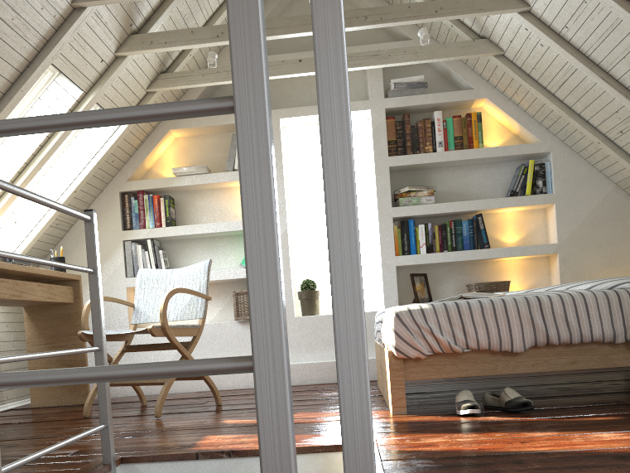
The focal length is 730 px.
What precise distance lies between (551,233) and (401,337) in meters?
2.37

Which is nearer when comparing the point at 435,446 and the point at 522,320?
the point at 435,446

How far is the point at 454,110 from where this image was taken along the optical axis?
5.15 meters

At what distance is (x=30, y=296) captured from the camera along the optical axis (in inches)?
150

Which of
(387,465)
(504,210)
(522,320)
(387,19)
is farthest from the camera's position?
(504,210)

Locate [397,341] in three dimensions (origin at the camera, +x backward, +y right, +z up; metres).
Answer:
(-2.95, 0.34, -0.43)

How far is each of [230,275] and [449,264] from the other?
1494 mm

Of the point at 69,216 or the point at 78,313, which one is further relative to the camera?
the point at 69,216

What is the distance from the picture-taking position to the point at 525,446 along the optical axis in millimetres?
2106

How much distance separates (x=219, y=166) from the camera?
204 inches

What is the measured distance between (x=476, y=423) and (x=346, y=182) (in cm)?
208

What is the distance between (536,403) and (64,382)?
8.75 feet

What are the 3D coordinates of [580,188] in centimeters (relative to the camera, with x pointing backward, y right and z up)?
(-485, 170, 29)

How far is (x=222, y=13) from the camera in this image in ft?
15.0

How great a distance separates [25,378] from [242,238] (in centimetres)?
444

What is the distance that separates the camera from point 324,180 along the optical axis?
756 millimetres

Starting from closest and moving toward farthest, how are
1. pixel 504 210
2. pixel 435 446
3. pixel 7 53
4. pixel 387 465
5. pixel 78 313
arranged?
1. pixel 387 465
2. pixel 435 446
3. pixel 7 53
4. pixel 78 313
5. pixel 504 210

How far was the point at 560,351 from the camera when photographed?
2.98 meters

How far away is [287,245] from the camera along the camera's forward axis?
490 cm

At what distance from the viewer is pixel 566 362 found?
9.76 ft

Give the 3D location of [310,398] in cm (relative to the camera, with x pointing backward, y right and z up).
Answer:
(-385, -2, -87)

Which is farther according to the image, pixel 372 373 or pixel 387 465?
pixel 372 373

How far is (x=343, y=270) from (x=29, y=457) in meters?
1.29
